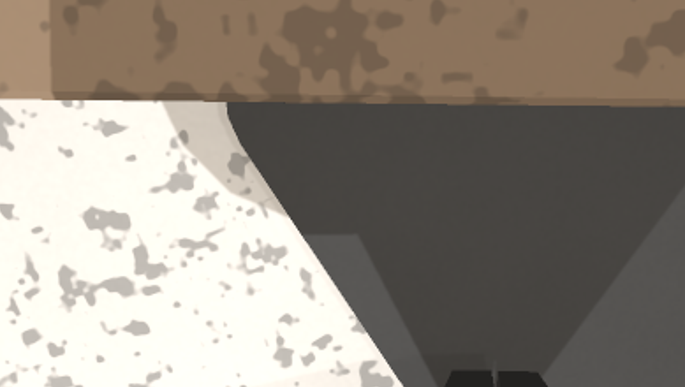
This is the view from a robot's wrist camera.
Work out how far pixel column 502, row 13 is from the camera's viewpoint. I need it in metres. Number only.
0.077
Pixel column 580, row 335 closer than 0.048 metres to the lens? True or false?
false
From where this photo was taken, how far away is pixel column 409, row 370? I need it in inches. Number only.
4.2
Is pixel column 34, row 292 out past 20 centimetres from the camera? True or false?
false
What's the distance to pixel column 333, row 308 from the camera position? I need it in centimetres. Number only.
10.5
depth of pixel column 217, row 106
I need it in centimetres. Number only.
9.9
